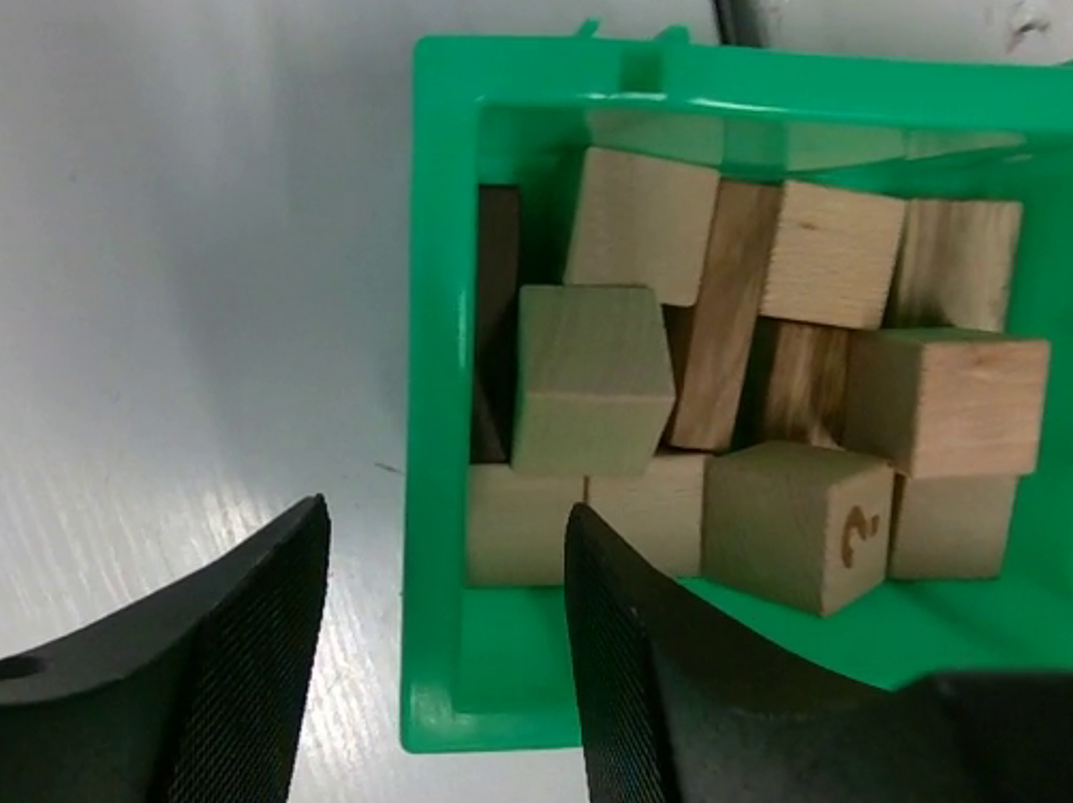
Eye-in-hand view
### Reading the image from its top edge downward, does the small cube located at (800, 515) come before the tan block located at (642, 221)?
no

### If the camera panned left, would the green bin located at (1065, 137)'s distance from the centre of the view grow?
yes

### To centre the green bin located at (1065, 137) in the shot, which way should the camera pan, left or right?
right

